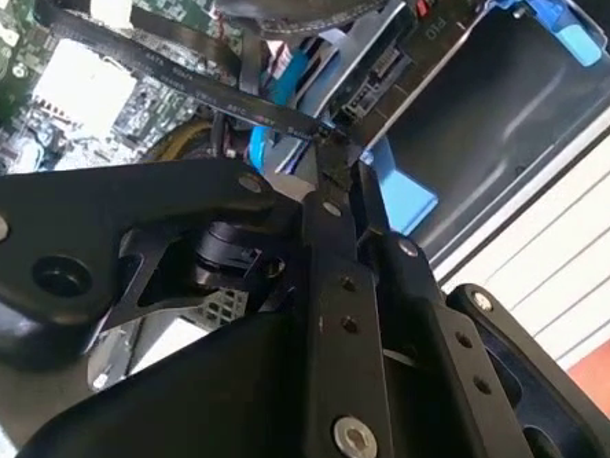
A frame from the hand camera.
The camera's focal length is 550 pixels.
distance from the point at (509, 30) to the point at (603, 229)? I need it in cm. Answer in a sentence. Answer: The real-world distance between the point at (509, 30) and the point at (603, 229) is approximately 22.3 centimeters.
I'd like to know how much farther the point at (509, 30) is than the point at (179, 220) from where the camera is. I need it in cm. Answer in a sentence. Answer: The range offset of the point at (509, 30) beyond the point at (179, 220) is 14.3 centimeters.
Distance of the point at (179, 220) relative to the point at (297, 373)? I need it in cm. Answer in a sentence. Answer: The 3D distance between the point at (297, 373) and the point at (179, 220) comes to 3.5 centimeters.
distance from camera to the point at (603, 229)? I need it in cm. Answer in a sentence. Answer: The point at (603, 229) has a depth from the camera of 39.4 centimeters.
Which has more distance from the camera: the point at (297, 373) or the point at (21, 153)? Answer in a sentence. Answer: When the point at (21, 153) and the point at (297, 373) are compared by camera distance, the farther is the point at (21, 153).
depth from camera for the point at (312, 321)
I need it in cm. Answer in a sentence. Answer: From the viewpoint of this photo, the point at (312, 321) is 8.1 centimeters away.
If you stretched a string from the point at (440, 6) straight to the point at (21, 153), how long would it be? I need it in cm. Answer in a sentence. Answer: The segment joining the point at (440, 6) and the point at (21, 153) has a length of 27.8 centimeters.
